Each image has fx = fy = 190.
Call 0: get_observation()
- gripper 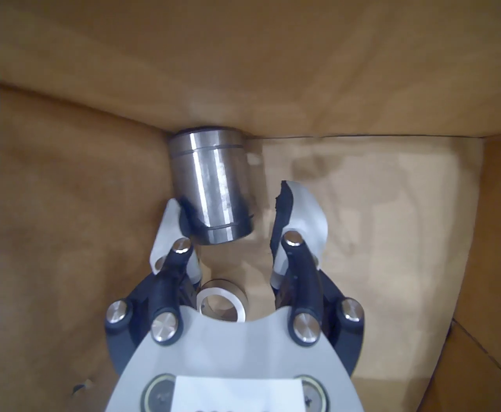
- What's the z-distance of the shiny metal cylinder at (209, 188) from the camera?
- ~0.107 metres
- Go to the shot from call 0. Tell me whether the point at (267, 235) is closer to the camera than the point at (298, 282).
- Nope
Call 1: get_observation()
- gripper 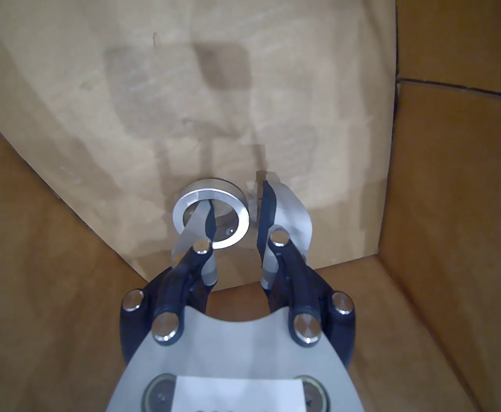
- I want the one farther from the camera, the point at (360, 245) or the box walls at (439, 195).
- The point at (360, 245)
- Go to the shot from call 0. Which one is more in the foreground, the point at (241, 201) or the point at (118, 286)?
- The point at (118, 286)
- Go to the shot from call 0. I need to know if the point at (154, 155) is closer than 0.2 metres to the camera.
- Yep
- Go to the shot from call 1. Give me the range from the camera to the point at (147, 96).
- ~0.087 metres
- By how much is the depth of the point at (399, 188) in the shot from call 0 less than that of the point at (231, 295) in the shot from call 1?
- 0.058 metres
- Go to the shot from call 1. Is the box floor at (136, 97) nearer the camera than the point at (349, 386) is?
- Nope
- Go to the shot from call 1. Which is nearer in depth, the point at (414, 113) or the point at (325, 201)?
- The point at (414, 113)
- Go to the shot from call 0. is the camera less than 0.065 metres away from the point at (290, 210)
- Nope
